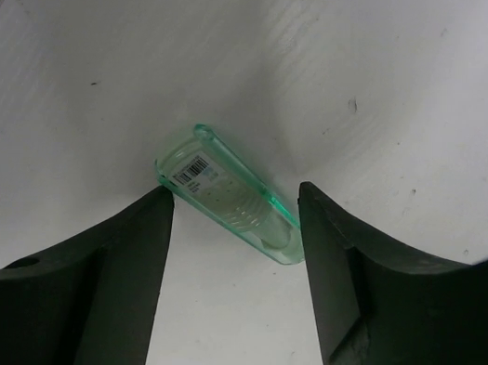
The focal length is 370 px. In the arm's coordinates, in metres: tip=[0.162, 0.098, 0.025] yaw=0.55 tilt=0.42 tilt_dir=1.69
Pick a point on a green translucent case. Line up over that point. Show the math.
Green translucent case: pixel (232, 193)
Going straight down, the gripper lands at: (235, 191)
Offset right in the image: about -0.002 m
Offset up in the image: about -0.001 m
Image right, in the arm's axes = (cos(yaw), sin(yaw)) = (cos(0.55), sin(0.55)) = (0.853, 0.523)
Image up, in the arm's axes = (-sin(yaw), cos(yaw)) = (-0.523, 0.853)
Move = offset right * image right + offset up * image up = -0.002 * (0.853, 0.523) + (-0.001) * (-0.523, 0.853) = (-0.001, -0.002) m
New position = tip + move = (0.162, 0.098) + (-0.001, -0.002) = (0.161, 0.096) m
Distance to move = sqrt((-0.001)^2 + (-0.002)^2) = 0.002 m
Lined up before the move (within 0.02 m)? 0.002 < 0.02, so yes
